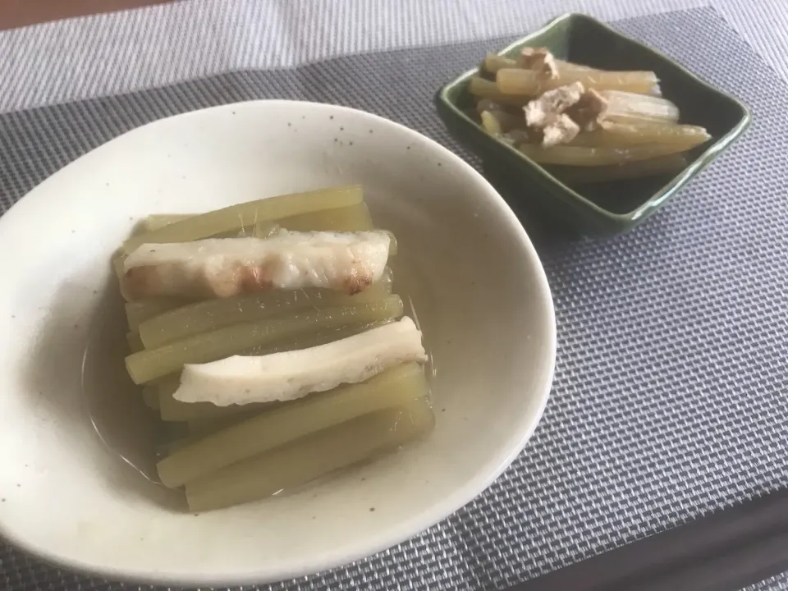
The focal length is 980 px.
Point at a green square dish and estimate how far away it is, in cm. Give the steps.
Pixel: (600, 196)
Endpoints: (467, 147), (748, 110)
Size in the image = √((748 - 467)² + (147 - 110)²) = 283 px
Physical size ≈ 10.6 cm
Depth = focal length · physical size / size in the image = 980 · 10.6 / 283 = 36.7 cm
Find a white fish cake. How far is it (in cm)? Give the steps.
Pixel: (256, 264)
Endpoints: (123, 274), (387, 254)
Size in the image = √((387 - 123)² + (274 - 254)²) = 265 px
Physical size ≈ 7.6 cm
Depth = focal length · physical size / size in the image = 980 · 7.6 / 265 = 28.1 cm
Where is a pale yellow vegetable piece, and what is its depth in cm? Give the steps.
Pixel: (254, 337)
Endpoints: (128, 367), (401, 300)
Size in the image = √((401 - 128)² + (367 - 300)²) = 281 px
Physical size ≈ 8.0 cm
Depth = focal length · physical size / size in the image = 980 · 8.0 / 281 = 27.9 cm
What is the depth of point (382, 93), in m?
0.415
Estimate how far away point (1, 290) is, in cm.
27.4
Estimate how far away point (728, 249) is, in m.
0.368
